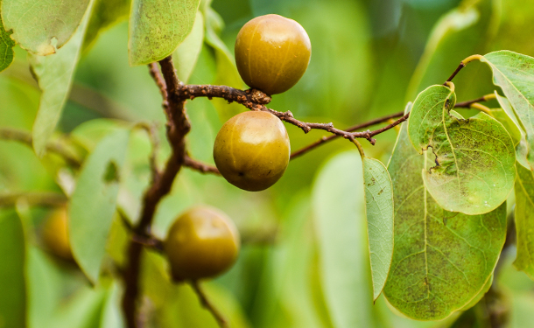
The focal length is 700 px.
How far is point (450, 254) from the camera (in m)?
0.226
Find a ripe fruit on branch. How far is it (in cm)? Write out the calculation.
Pixel: (272, 53)
Edges: (264, 92), (279, 16)
Size in pixels = sqrt((279 - 264)^2 + (92 - 16)^2) = 77 px
Real size ≈ 2.4 cm
Depth = focal length * real size / size in pixels = 700 * 2.4 / 77 = 21.8 cm
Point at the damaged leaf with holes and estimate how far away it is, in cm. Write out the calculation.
Pixel: (436, 244)
Edges: (404, 123), (453, 310)
Size in pixels = sqrt((453 - 404)^2 + (310 - 123)^2) = 193 px
Real size ≈ 6.3 cm
Depth = focal length * real size / size in pixels = 700 * 6.3 / 193 = 22.8 cm
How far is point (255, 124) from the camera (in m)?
0.203
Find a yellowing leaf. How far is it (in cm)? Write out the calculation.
Pixel: (462, 154)
Edges: (421, 92), (497, 206)
Size in pixels = sqrt((497 - 421)^2 + (206 - 92)^2) = 137 px
Real size ≈ 4.1 cm
Depth = focal length * real size / size in pixels = 700 * 4.1 / 137 = 20.9 cm
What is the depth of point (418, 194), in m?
0.232
